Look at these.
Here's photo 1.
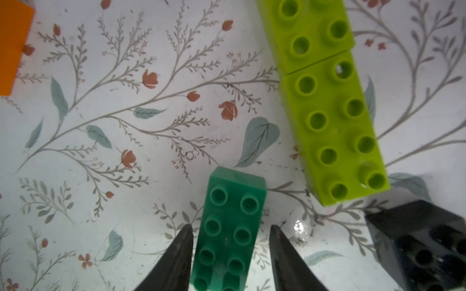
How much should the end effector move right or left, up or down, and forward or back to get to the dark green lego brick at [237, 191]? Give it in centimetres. 0.2cm right, 2.8cm up, 0.3cm forward.
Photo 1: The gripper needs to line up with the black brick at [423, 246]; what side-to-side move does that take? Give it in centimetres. 8.8cm right.
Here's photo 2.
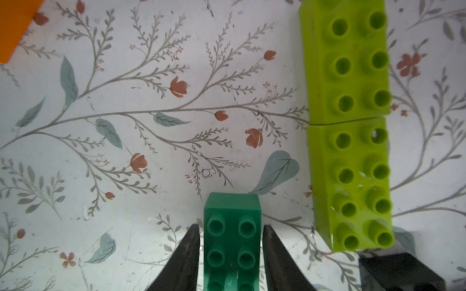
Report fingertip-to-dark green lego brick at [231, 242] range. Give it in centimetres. About 1.3cm.
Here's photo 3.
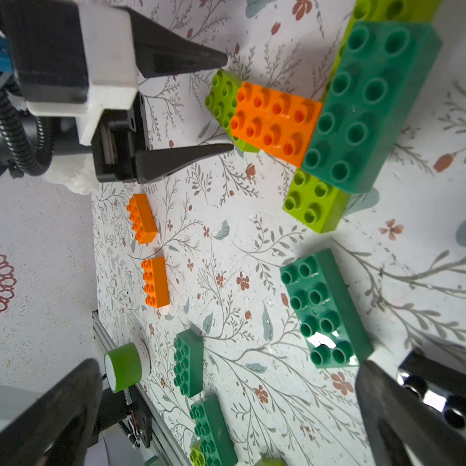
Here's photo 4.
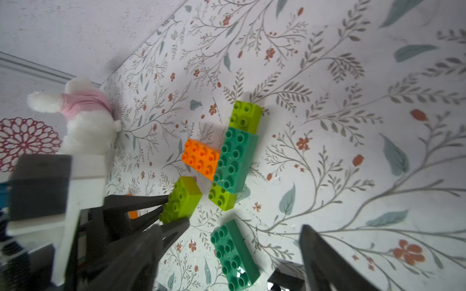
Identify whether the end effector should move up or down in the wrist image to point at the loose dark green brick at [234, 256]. Down.
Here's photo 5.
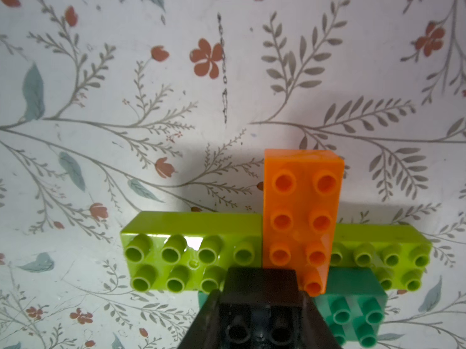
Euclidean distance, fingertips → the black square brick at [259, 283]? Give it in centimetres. About 1.2cm.
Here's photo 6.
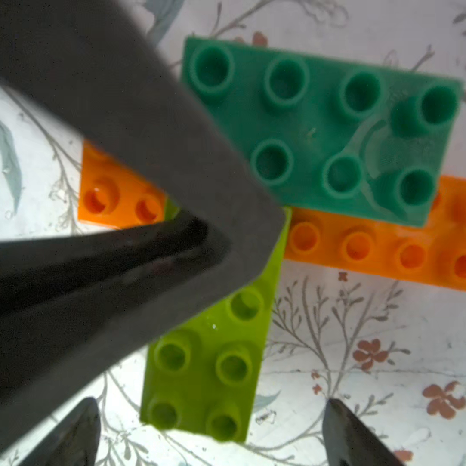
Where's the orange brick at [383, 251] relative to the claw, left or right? Right.
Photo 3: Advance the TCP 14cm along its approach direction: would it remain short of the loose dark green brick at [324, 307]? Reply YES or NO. NO.
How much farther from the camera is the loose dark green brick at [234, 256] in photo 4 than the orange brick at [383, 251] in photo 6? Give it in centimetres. 10.1cm.
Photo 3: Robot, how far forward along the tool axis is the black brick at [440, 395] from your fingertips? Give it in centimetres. About 1.3cm.
